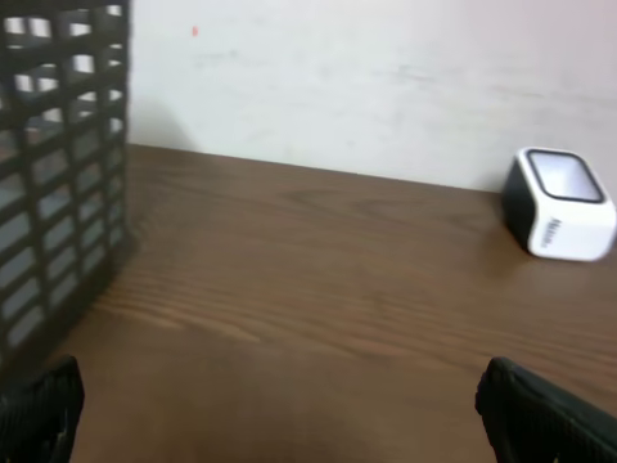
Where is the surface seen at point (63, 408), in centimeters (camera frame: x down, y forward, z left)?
(4.0, 8.9, 5.5)

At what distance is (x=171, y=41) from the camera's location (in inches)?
21.34

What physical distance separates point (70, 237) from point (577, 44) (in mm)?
583

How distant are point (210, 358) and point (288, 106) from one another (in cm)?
38.5

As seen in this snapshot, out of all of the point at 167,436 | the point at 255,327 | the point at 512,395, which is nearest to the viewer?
the point at 512,395

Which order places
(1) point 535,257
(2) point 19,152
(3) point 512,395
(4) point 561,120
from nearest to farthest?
(3) point 512,395 → (2) point 19,152 → (1) point 535,257 → (4) point 561,120

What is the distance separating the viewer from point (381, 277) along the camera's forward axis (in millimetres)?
408

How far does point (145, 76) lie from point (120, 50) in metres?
0.33

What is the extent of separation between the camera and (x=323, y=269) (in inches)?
15.96

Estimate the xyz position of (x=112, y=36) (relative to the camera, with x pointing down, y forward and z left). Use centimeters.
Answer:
(-12.3, 25.4, 12.4)

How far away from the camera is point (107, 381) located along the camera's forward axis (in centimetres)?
26.8

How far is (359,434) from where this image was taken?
10.44 inches

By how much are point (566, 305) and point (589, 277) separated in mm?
73

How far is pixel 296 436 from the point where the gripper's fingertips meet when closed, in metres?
0.19

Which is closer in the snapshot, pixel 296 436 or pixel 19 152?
pixel 19 152

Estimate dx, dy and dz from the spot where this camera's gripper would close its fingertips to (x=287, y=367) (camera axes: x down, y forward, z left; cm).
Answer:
(6.4, 20.6, 0.8)

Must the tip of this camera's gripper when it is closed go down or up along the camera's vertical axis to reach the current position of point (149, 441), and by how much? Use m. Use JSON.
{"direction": "down", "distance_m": 0.091}

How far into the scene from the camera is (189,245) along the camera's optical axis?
41.1 cm

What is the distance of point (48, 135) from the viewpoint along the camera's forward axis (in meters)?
0.21

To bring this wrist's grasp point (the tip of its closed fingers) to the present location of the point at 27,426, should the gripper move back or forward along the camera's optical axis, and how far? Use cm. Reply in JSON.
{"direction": "back", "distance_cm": 2.0}

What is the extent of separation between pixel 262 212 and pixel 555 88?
399 mm

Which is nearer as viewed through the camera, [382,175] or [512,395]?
[512,395]

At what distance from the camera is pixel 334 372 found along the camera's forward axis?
30.3 cm

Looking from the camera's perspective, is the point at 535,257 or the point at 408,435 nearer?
the point at 408,435

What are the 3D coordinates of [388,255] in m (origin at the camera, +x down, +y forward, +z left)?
(0.025, 0.443, -0.082)

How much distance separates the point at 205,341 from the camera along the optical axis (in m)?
0.31

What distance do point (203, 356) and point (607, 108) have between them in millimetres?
572
